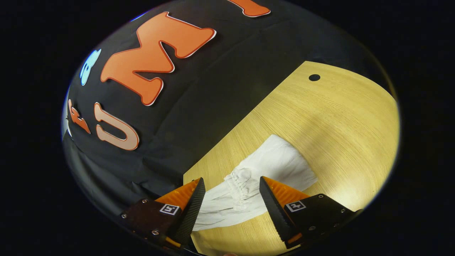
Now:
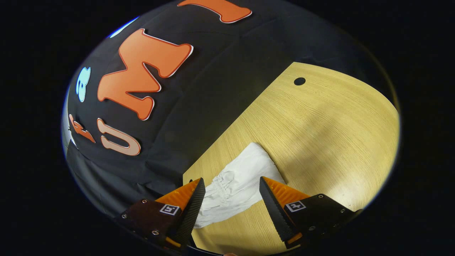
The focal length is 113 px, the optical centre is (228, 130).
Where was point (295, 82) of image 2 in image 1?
[310, 78]
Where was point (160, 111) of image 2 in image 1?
[168, 97]
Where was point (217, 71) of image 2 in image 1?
[236, 59]
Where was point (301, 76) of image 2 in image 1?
[315, 73]
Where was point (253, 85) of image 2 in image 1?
[269, 79]
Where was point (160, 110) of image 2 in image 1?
[169, 95]
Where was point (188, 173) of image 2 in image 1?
[189, 173]
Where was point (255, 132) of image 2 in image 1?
[273, 125]
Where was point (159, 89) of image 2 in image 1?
[172, 70]
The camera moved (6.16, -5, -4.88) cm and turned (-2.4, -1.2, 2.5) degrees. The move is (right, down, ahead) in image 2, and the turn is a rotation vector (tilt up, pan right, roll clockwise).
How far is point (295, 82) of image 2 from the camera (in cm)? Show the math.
In image 1: (310, 78)
Lens distortion: too large to triangulate
Estimated depth ≈ 35.0 cm
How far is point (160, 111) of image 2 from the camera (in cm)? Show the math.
In image 1: (168, 97)
Lens distortion: too large to triangulate
Estimated depth ≈ 37.9 cm
